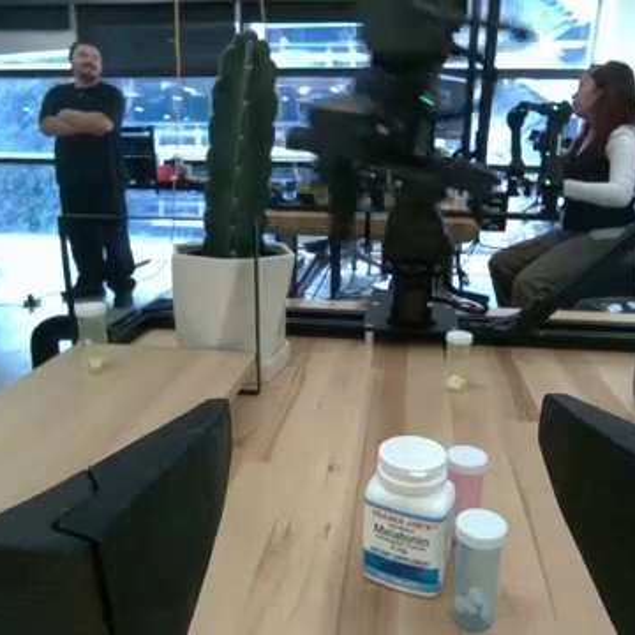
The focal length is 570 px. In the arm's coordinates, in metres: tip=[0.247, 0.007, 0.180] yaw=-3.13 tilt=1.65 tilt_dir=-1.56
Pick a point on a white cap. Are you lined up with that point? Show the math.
White cap: at (482, 528)
Where the gripper would land if lowered vertically: below the picture
Offset right in the picture ≈ 0.070 m
Offset up in the picture ≈ 0.156 m
Picture right, in the arm's axes = (cos(yaw), sin(yaw)) = (cos(-3.13), sin(-3.13)) = (-1.000, -0.012)
Picture up, in the arm's axes = (-sin(yaw), cos(yaw)) = (0.012, -1.000)
Move = offset right × picture right + offset up × picture up = 0.070 × (-1.000, -0.012) + 0.156 × (0.012, -1.000) = (-0.068, -0.157) m
Target = tip + move = (0.247, 0.007) + (-0.068, -0.157) = (0.179, -0.150) m
Length of the move = √((-0.068)² + (-0.157)²) = 0.171 m
Lined up (within 0.02 m)? 0.171 ≥ 0.02, so no
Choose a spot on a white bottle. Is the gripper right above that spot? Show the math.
White bottle: at (408, 496)
Where the gripper would land if lowered vertically: below the picture
Offset right in the picture ≈ 0.033 m
Offset up in the picture ≈ 0.177 m
Picture right, in the arm's axes = (cos(yaw), sin(yaw)) = (cos(-3.13), sin(-3.13)) = (-1.000, -0.012)
Picture up, in the arm's axes = (-sin(yaw), cos(yaw)) = (0.012, -1.000)
Move = offset right × picture right + offset up × picture up = 0.033 × (-1.000, -0.012) + 0.177 × (0.012, -1.000) = (-0.031, -0.177) m
Target = tip + move = (0.247, 0.007) + (-0.031, -0.177) = (0.216, -0.170) m
Length of the move = √((-0.031)² + (-0.177)²) = 0.180 m
Lined up (within 0.02 m)? 0.180 ≥ 0.02, so no
